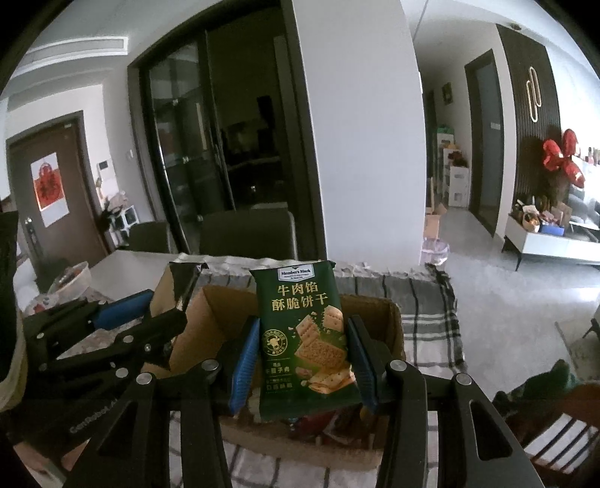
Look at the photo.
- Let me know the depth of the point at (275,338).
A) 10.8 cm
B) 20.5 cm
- A) 10.8 cm
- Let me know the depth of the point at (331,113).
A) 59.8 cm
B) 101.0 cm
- B) 101.0 cm
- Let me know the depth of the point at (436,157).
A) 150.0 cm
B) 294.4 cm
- B) 294.4 cm
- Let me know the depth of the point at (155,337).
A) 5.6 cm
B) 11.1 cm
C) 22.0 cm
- B) 11.1 cm
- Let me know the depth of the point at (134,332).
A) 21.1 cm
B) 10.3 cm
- B) 10.3 cm
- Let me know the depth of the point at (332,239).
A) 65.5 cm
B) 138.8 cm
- B) 138.8 cm
